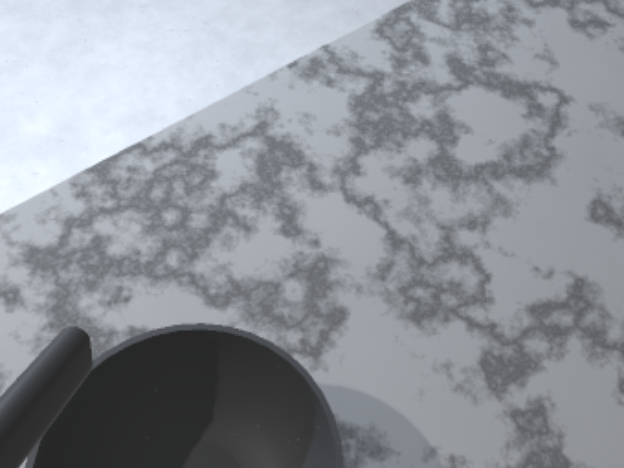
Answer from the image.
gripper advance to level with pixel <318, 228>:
0.312 m.
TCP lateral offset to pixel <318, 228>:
Left: 0.026 m.
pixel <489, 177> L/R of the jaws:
Right.
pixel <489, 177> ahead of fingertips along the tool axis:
0.361 m.
